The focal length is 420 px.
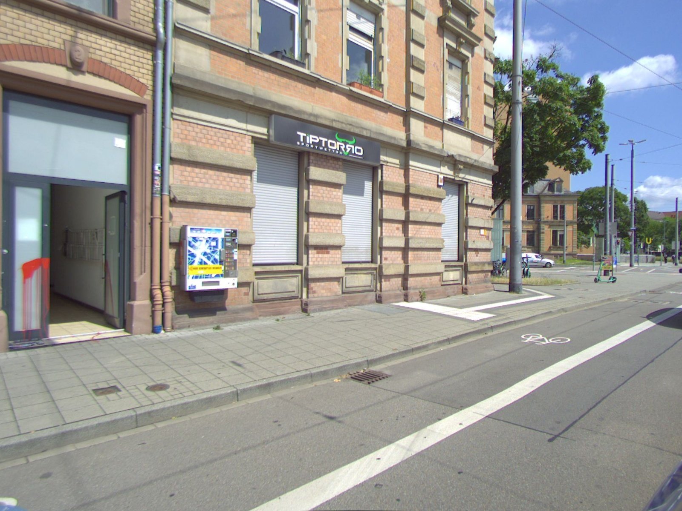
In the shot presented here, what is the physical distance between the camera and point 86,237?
30.5 feet

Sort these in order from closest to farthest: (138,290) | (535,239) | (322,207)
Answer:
(138,290) < (322,207) < (535,239)

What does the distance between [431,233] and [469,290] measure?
246 centimetres

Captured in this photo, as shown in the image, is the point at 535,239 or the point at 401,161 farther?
the point at 535,239

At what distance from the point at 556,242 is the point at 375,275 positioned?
68.8m

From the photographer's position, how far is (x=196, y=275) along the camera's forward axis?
277 inches

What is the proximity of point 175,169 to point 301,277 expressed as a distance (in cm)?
324

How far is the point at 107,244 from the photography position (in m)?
7.61

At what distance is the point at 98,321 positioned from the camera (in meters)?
7.68

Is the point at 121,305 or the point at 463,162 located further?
the point at 463,162

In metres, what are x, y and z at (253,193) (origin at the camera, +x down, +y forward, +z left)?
(-1.17, 8.34, 1.71)

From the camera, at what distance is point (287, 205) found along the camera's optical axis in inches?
351

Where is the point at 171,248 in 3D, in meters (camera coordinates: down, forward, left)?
(-0.11, 7.10, 2.81)

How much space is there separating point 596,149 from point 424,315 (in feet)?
60.9

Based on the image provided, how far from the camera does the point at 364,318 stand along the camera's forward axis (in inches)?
329

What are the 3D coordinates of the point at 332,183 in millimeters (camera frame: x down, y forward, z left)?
(-1535, 9380, 175)

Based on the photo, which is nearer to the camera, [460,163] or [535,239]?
[460,163]

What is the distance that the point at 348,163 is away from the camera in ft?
32.9

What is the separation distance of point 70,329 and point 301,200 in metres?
4.66

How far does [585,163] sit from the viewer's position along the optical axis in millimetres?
19725

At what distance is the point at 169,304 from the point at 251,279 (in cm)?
159

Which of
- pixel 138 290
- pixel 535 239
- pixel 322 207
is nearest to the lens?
pixel 138 290

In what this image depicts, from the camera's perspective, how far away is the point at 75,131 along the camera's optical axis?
6397 millimetres
